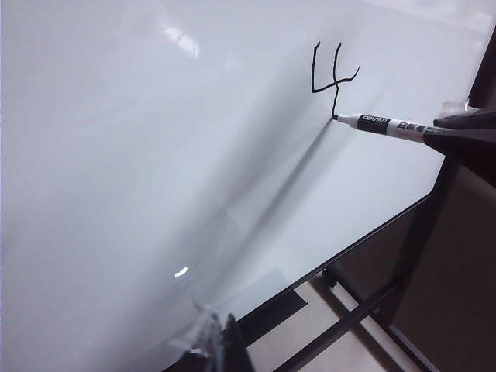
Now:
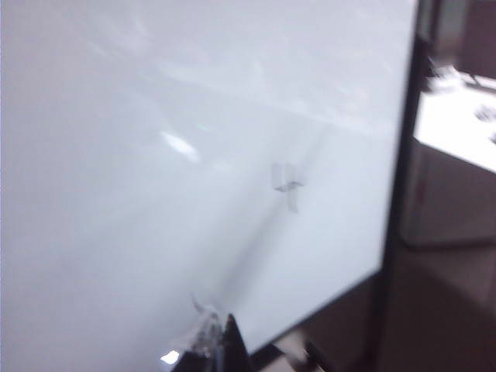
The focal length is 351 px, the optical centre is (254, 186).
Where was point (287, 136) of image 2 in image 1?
out of view
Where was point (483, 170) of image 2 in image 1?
out of view
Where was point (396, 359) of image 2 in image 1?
[422, 278]
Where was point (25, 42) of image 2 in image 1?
out of view
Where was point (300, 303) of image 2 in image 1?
[331, 243]
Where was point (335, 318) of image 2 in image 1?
hidden
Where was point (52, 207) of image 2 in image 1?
out of view
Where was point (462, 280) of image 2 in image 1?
out of view
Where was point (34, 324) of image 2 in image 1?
out of view
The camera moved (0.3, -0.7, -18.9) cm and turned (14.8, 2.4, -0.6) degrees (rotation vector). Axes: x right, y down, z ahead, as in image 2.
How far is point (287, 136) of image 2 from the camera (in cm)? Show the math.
Match in image 1: out of view, so can't triangulate
Depth by eye ≈ 48.5 cm
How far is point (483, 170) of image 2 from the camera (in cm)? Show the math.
Match in image 1: out of view, so can't triangulate
Depth by eye ≈ 101.8 cm
